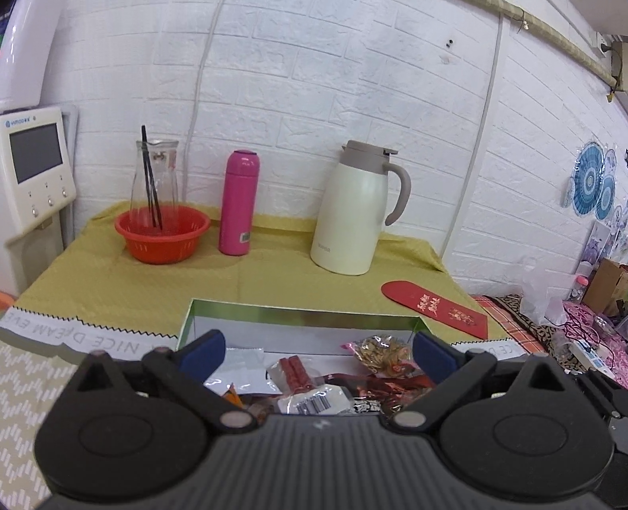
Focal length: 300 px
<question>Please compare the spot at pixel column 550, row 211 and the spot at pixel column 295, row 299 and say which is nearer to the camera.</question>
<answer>the spot at pixel column 295, row 299</answer>
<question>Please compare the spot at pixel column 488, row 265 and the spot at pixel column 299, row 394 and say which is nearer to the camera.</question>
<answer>the spot at pixel column 299, row 394</answer>
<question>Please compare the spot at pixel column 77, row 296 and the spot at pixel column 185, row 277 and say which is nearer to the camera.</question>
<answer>the spot at pixel column 77, row 296</answer>
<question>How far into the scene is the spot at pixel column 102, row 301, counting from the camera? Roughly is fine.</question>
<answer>33 cm</answer>
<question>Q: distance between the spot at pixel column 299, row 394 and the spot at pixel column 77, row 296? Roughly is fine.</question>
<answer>35 cm</answer>
